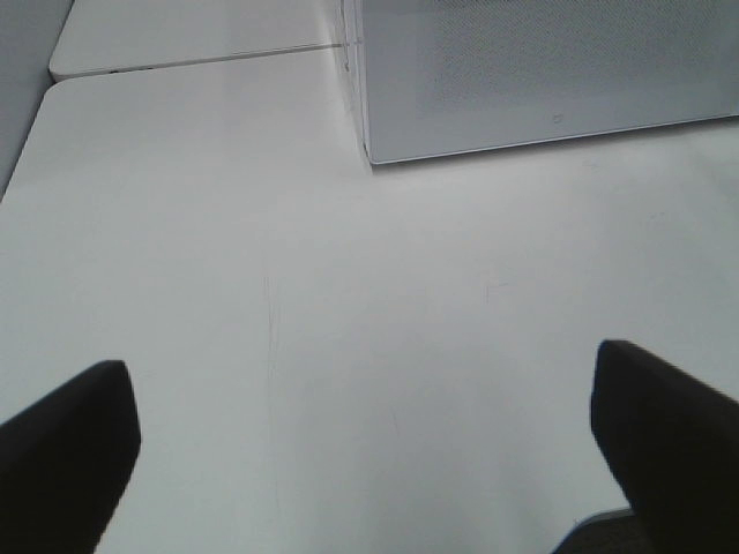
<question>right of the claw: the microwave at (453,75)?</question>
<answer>yep</answer>
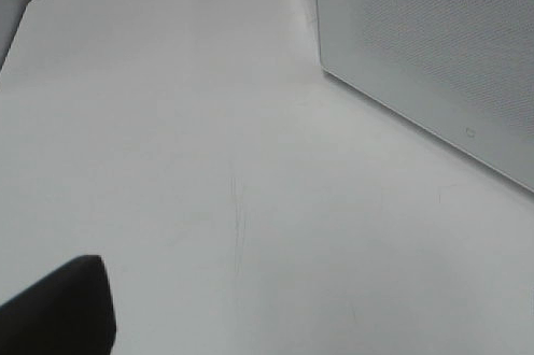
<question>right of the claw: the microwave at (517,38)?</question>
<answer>yep</answer>
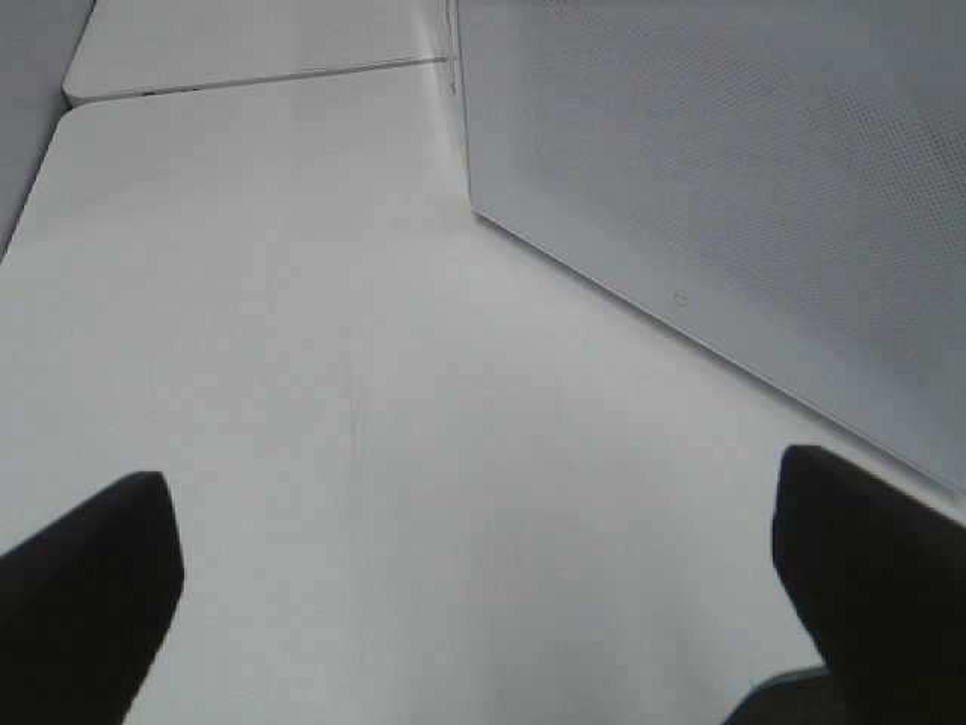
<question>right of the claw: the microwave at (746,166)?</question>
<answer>yep</answer>
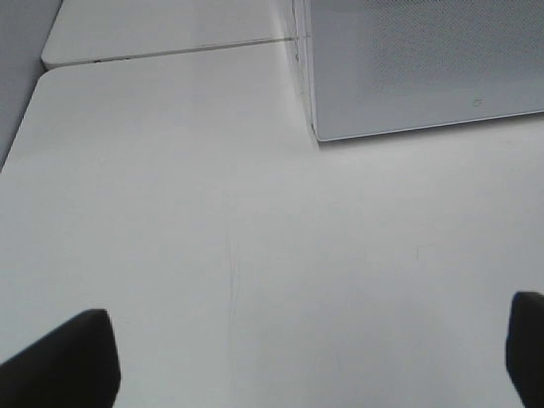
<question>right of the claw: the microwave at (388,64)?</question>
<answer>yep</answer>
